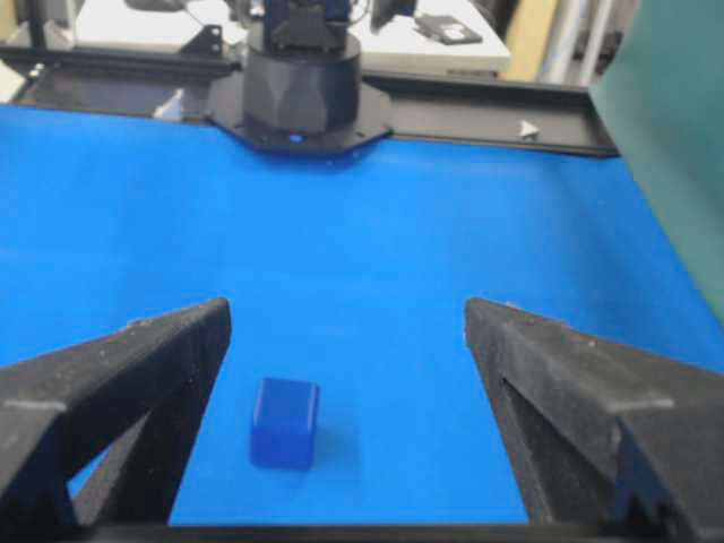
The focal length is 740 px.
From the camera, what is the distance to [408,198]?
0.698m

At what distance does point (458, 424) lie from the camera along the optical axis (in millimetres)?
500

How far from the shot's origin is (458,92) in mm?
872

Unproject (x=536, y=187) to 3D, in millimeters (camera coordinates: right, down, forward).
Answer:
(180, -94, 733)

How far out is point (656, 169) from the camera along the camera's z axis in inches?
28.76

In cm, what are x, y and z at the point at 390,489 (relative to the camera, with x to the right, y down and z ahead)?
(2.1, 12.9, 45.5)

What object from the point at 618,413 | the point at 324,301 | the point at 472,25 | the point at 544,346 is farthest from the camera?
the point at 472,25

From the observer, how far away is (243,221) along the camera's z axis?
646 mm

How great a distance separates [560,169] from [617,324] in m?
0.224

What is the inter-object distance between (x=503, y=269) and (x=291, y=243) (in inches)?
7.25

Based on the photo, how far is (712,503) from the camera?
0.253 feet

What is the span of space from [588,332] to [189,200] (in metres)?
0.361

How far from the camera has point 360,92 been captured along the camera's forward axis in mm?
765

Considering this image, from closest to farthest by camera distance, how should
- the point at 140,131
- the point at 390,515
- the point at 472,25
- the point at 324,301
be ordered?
1. the point at 390,515
2. the point at 324,301
3. the point at 140,131
4. the point at 472,25

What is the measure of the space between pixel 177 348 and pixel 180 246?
50.5 cm

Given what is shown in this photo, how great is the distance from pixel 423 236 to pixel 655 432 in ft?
1.895

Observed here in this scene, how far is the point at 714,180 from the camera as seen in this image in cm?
63.8

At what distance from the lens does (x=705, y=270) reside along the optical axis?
0.638m

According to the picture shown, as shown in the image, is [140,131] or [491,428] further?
[140,131]

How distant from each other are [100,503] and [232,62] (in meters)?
0.814

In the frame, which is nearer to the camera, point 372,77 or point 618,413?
point 618,413

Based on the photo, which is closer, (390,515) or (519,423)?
(519,423)

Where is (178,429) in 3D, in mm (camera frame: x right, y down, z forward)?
(-32, 26, 130)
